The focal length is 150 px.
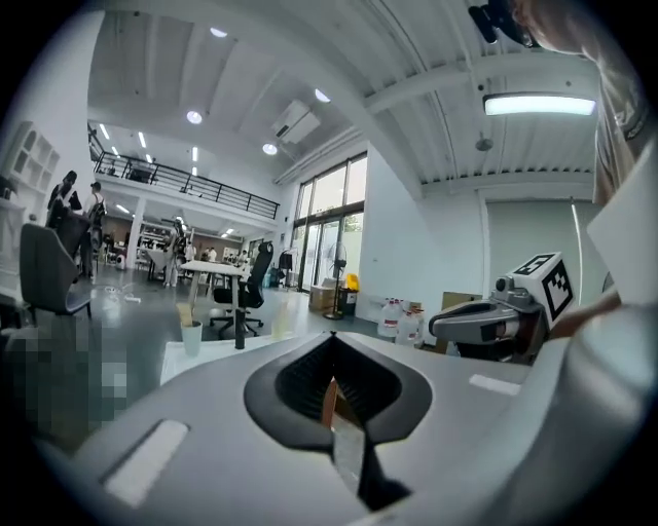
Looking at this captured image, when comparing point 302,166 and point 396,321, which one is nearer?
point 396,321

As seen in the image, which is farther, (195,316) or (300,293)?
(300,293)

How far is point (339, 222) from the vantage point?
427.8 cm

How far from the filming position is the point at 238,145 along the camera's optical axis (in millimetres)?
4503

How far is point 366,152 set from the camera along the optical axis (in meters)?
3.988

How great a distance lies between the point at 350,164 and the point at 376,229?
2.643 m

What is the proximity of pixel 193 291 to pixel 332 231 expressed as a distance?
3.838 metres

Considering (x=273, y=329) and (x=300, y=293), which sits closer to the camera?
(x=273, y=329)

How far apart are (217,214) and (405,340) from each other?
20.849ft

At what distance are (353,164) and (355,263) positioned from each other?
3.051 m

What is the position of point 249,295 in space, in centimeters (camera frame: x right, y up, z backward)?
(-97.1, -42.2, -169.3)

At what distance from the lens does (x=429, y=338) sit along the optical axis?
6.916ft

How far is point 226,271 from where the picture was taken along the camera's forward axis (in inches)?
47.66

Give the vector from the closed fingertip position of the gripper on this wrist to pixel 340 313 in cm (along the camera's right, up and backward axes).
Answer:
(18.2, -101.9, -286.4)

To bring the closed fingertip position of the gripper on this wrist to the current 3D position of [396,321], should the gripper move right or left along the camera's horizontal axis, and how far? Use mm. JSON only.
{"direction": "right", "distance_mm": 881}

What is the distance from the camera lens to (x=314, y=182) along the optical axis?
5.448 metres

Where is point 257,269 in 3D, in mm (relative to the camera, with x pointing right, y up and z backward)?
(-897, -119, -1783)

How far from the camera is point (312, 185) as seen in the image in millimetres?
5501

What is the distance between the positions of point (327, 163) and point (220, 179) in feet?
13.039

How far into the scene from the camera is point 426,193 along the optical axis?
246.2 cm

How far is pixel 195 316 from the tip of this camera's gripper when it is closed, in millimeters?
2384

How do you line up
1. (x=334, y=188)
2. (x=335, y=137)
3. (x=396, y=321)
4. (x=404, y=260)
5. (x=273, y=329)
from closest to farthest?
1. (x=273, y=329)
2. (x=396, y=321)
3. (x=404, y=260)
4. (x=335, y=137)
5. (x=334, y=188)

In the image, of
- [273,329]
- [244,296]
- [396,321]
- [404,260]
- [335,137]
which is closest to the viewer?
[273,329]

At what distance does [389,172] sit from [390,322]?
10.021ft

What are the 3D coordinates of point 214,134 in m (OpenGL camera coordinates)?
(-4.113, 4.446, -3.764)

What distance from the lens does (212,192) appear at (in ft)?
14.997

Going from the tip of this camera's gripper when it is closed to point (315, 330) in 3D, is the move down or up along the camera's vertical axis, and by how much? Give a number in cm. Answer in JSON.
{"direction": "down", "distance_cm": 93.1}
